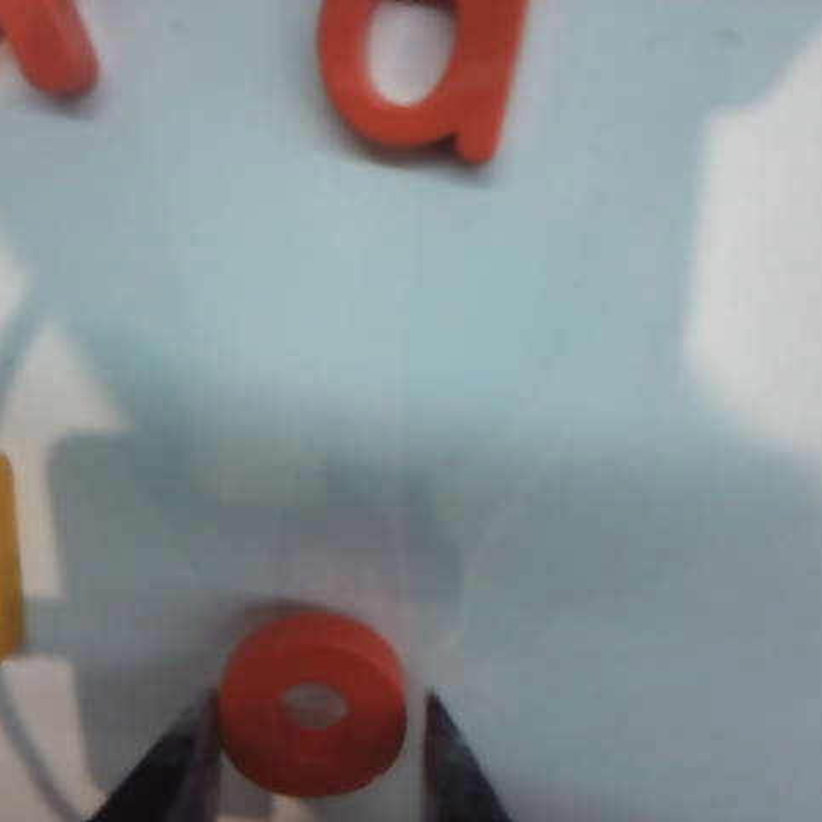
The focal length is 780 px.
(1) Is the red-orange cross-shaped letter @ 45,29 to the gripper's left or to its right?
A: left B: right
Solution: A: left
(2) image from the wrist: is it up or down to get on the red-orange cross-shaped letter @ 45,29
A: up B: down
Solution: A: up
